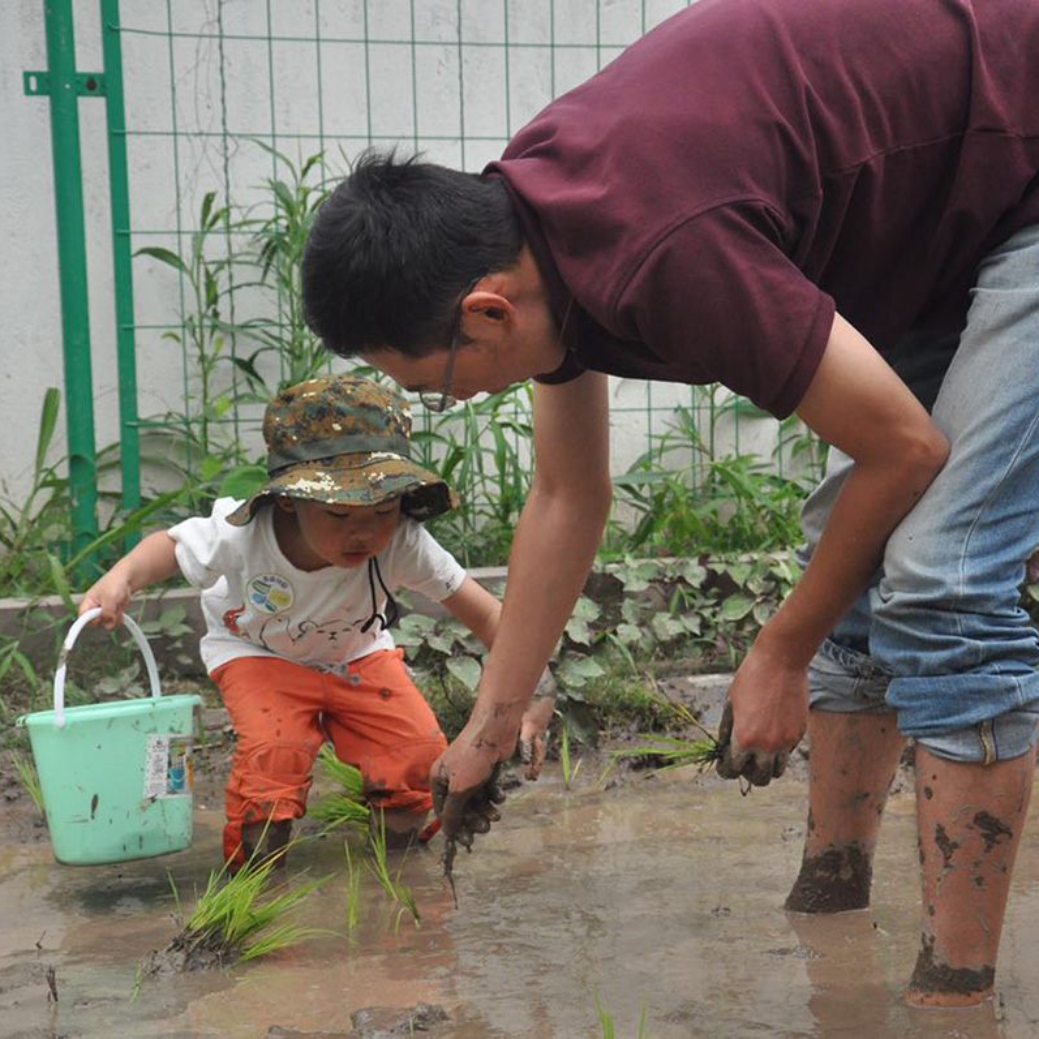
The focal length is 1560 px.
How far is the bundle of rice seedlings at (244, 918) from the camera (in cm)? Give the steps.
Edges: (144, 967), (320, 931)
Physical size ≈ 28.3 cm
Size in the image = √((320 - 144)² + (967 - 931)²) = 180 px
Distance = focal length · physical size / size in the image = 1560 · 28.3 / 180 = 245.3 cm
